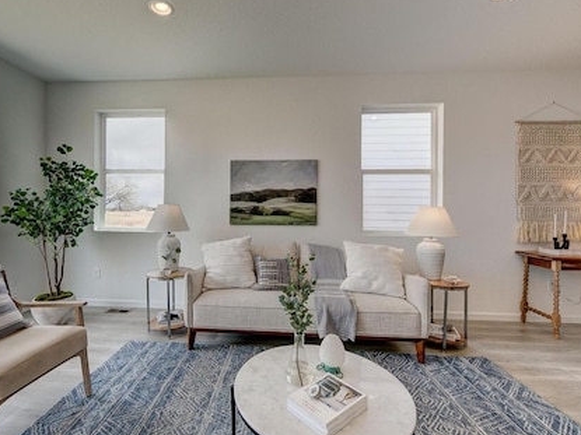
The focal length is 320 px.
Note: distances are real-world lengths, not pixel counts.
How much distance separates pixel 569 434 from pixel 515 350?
1.17 meters

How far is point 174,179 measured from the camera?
3.61 m

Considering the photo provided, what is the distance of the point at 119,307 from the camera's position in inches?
140

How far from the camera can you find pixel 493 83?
372cm

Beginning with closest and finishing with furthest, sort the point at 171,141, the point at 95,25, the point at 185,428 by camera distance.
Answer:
the point at 185,428, the point at 95,25, the point at 171,141

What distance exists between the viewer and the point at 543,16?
2.75m

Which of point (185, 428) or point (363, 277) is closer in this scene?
point (185, 428)

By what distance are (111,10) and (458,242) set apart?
385 cm

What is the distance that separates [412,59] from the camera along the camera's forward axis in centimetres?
335

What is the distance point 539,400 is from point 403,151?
8.24ft

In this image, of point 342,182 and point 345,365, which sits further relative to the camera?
point 342,182

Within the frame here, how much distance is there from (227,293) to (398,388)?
1661 millimetres

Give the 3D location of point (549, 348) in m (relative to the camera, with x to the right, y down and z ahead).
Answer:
(2.11, 1.11, 2.95)

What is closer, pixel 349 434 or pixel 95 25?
pixel 349 434

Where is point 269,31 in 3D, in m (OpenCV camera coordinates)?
(-0.21, -1.54, 2.73)

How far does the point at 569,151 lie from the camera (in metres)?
3.70

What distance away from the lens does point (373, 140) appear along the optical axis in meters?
3.77

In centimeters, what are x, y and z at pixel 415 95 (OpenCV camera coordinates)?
(128, -129, 370)

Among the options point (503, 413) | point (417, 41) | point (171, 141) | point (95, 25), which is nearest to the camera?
point (503, 413)

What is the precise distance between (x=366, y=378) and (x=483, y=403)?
102 centimetres

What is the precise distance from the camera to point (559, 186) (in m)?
3.70

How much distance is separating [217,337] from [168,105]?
103 inches

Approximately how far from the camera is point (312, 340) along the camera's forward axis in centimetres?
270
